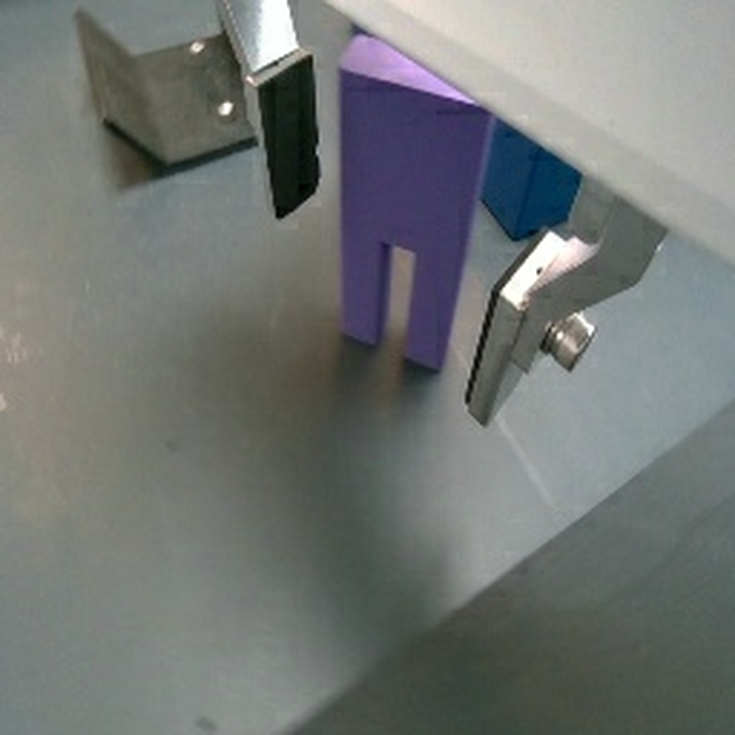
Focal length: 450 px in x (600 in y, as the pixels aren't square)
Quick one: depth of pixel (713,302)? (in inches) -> Somewhere near 9.4 inches.
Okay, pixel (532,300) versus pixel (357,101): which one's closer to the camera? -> Pixel (532,300) is closer.
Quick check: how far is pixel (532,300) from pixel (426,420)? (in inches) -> Just about 3.8 inches.
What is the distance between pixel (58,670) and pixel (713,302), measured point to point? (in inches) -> About 12.8 inches, straight-line.
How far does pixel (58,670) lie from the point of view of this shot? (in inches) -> About 6.0 inches.
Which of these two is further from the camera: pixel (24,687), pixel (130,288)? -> Pixel (130,288), by depth.
